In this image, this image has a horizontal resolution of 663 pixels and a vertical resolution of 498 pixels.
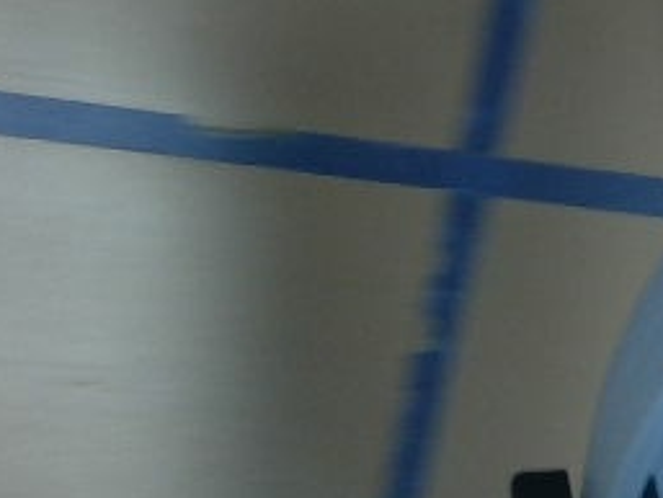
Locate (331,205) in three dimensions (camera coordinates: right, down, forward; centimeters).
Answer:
(0.0, -1.0, 27.7)

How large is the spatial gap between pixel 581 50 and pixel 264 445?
0.124 m

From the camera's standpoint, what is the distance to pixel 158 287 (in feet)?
0.944

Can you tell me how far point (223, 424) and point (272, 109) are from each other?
81mm

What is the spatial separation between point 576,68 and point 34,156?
12.2cm

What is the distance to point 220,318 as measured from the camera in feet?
0.953

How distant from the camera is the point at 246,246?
0.282m

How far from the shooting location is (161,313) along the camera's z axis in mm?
290

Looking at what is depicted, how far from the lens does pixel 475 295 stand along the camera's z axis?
28.6cm

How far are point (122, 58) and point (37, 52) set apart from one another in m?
0.018

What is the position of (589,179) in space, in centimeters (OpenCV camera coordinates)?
(5.9, -1.6, 27.2)

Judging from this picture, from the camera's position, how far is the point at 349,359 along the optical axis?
0.965 feet

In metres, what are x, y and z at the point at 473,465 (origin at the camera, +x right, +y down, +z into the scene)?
(0.036, 0.054, 0.305)

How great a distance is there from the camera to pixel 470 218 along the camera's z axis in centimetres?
27.7

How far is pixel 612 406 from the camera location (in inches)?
6.15

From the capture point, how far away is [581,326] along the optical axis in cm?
28.8

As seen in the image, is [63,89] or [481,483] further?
[481,483]

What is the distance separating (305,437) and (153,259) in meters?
0.059

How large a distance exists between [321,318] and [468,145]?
0.055 m
